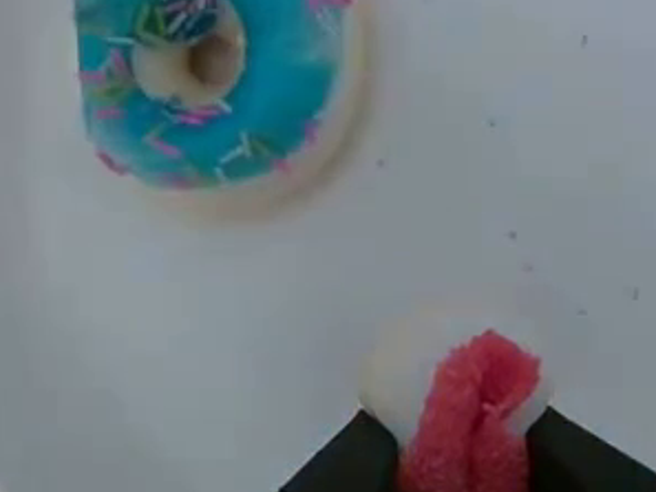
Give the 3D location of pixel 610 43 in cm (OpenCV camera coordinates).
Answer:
(4.8, -3.4, 12.0)

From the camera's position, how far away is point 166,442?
133 mm

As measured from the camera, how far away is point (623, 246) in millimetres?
125

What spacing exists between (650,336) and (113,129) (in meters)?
0.099

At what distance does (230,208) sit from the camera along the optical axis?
131 mm

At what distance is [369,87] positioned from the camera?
0.127 metres

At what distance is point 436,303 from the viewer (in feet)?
0.427

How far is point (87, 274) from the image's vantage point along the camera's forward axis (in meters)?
0.133

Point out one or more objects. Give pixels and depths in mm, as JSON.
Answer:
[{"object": "red mini donut", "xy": [469, 490], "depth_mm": 90}, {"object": "blue mini donut", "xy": [213, 47], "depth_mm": 122}]

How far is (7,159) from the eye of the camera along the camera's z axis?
0.426 ft

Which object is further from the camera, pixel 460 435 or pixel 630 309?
pixel 630 309

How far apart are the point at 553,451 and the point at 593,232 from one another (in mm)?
54

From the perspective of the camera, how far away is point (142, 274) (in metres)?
0.133

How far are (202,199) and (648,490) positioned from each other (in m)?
0.089

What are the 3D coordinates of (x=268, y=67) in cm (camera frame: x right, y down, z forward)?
(-0.9, -2.7, 11.3)

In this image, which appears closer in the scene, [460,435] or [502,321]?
[460,435]
